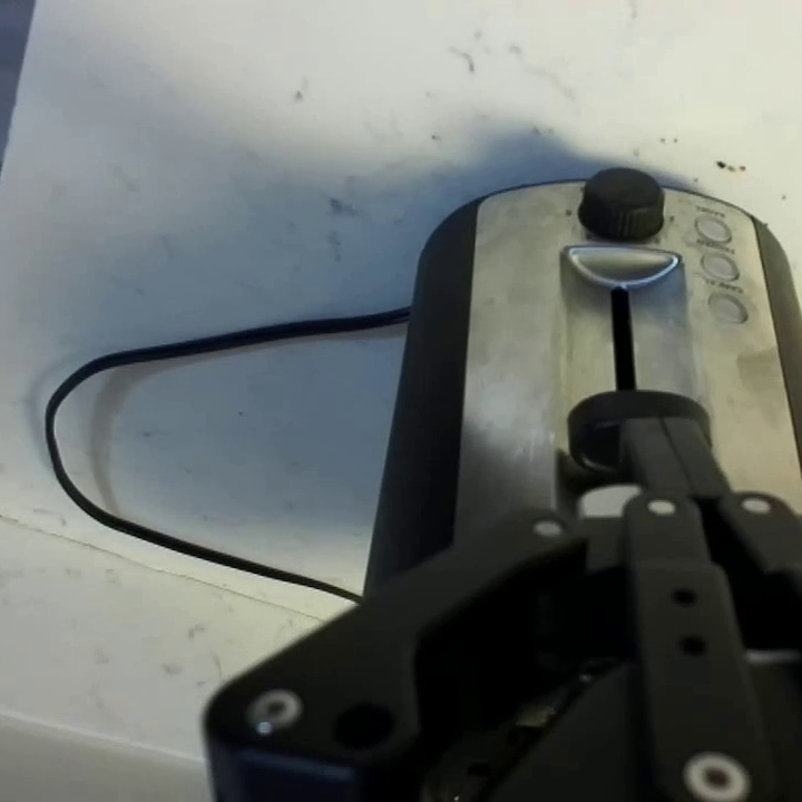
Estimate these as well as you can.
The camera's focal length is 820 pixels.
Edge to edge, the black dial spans 2.8 cm.
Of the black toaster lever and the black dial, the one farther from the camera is the black dial.
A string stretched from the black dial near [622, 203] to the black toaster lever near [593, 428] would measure 9.7 cm.
